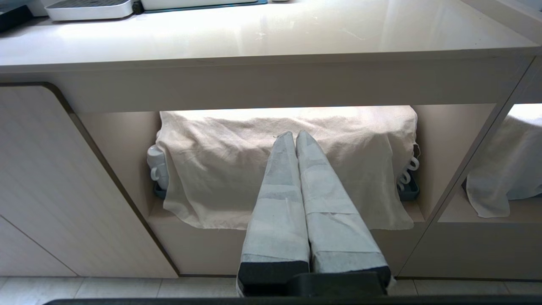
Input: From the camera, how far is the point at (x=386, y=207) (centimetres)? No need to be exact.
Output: Approximately 75cm
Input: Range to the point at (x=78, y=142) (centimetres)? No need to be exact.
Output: Approximately 58cm
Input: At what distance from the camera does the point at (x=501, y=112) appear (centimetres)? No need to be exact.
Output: Approximately 51cm
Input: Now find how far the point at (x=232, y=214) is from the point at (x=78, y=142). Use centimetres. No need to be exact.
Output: Approximately 42cm
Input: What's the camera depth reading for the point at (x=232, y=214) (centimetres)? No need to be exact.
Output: Approximately 80cm
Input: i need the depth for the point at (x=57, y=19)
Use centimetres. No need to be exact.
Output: Approximately 63cm
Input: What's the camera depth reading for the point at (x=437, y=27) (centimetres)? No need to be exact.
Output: Approximately 49cm
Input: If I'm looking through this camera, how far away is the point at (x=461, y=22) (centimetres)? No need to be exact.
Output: Approximately 50cm
